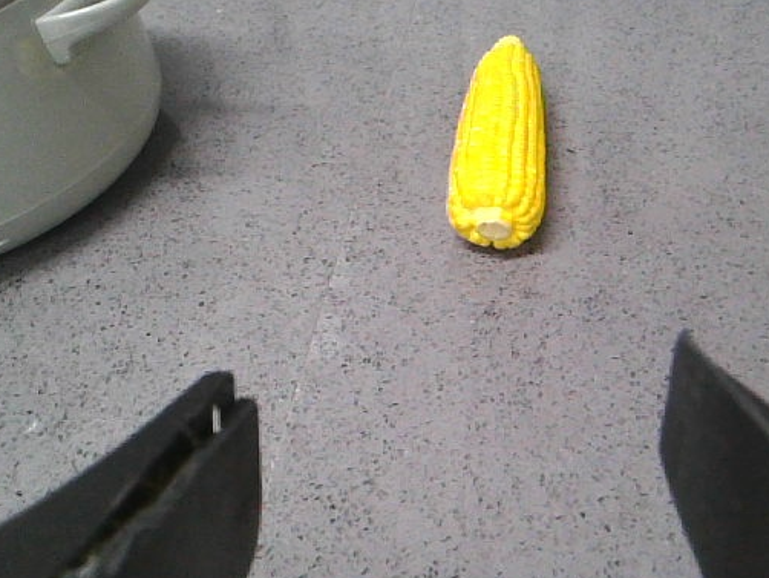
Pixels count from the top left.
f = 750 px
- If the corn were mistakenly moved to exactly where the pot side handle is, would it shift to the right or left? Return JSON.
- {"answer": "left"}
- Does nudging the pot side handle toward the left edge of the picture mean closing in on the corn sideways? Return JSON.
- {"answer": "no"}
